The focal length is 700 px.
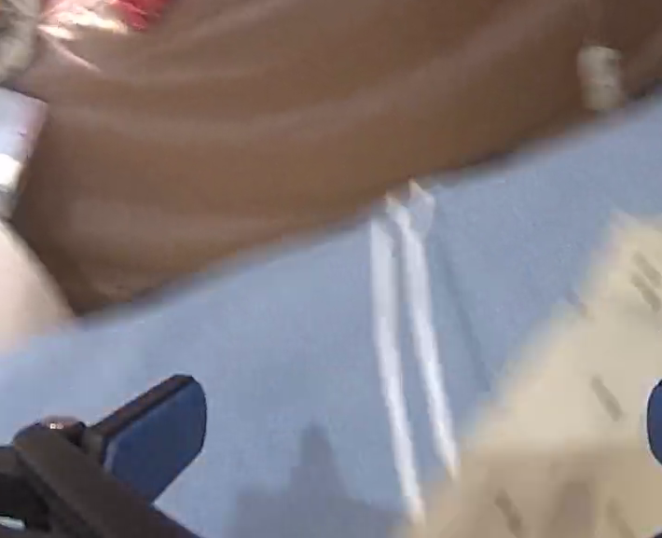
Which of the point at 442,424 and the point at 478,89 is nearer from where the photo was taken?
the point at 442,424

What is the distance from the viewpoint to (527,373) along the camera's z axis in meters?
0.19

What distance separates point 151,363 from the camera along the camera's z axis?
0.28m

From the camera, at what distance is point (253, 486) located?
0.717 feet

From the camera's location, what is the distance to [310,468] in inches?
8.33

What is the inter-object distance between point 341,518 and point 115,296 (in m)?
0.95

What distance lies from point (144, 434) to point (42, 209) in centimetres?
98.0

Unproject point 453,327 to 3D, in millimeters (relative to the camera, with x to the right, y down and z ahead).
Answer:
(39, 19, 219)

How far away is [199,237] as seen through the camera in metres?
1.01

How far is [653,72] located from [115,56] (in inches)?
28.89

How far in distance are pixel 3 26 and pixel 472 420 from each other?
876 mm

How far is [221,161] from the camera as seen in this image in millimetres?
937

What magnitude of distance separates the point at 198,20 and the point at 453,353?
0.72m

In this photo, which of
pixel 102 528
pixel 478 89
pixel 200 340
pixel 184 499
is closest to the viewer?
pixel 102 528

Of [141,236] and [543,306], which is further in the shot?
[141,236]

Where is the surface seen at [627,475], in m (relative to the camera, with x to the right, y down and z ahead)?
(0.074, 0.054, 0.161)

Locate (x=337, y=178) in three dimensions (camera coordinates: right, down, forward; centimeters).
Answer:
(0.9, -12.3, 94.3)

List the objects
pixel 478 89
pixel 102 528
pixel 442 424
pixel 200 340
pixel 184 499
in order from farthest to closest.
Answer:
pixel 478 89 → pixel 200 340 → pixel 184 499 → pixel 442 424 → pixel 102 528

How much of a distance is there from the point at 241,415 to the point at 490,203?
11.7 centimetres

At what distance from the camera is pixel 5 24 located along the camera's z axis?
32.39 inches

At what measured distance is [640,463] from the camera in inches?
6.35

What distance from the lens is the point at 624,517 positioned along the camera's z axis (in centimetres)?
15.6
